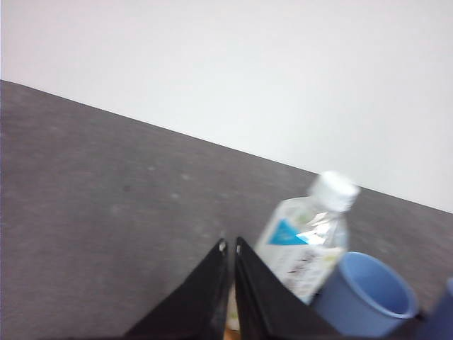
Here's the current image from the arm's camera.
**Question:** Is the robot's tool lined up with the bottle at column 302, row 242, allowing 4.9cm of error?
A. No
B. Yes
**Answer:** A

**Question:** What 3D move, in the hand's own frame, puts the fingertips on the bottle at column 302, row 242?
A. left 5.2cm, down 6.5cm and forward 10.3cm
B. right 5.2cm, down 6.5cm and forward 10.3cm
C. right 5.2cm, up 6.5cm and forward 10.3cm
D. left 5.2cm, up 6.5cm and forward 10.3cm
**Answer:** B

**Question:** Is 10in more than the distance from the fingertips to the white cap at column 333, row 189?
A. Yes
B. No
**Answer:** A

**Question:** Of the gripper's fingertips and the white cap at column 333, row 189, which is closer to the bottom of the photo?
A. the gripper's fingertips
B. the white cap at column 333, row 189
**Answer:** A

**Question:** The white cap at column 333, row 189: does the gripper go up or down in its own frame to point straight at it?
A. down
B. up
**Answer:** A

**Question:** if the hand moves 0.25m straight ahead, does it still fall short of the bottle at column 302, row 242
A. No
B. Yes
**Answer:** A

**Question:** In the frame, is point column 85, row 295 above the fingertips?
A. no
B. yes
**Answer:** A

